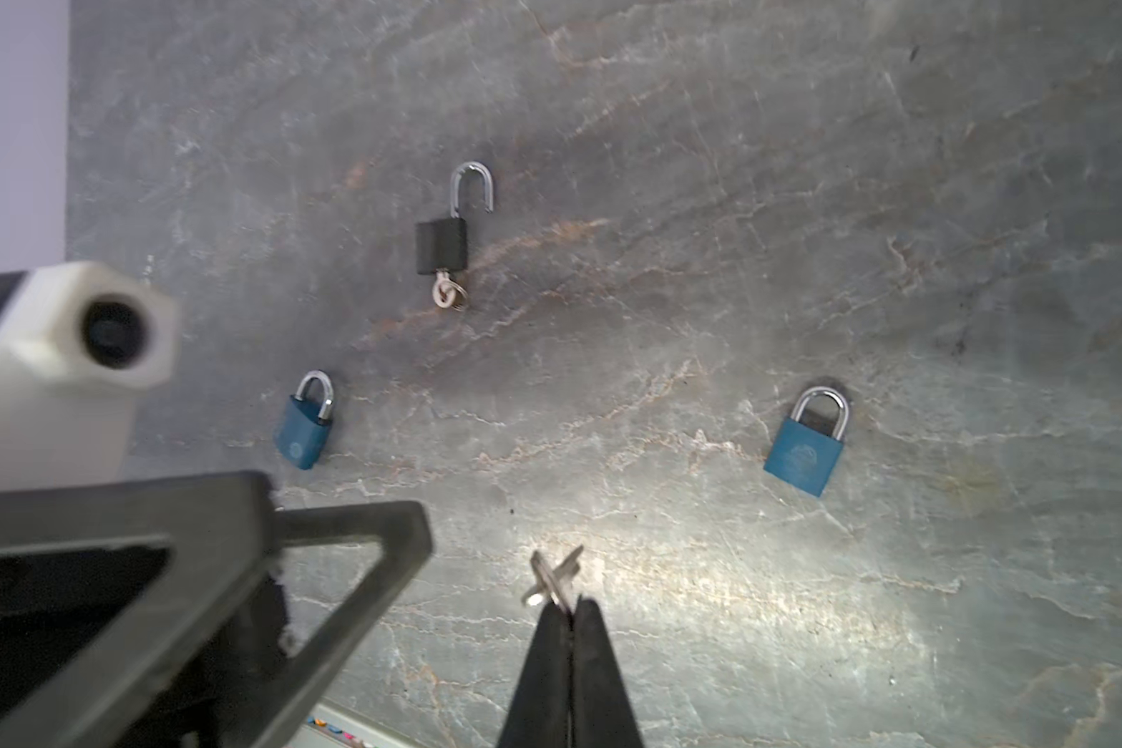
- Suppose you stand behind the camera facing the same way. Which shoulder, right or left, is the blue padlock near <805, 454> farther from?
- left
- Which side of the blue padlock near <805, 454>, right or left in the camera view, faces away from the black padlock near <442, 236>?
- right
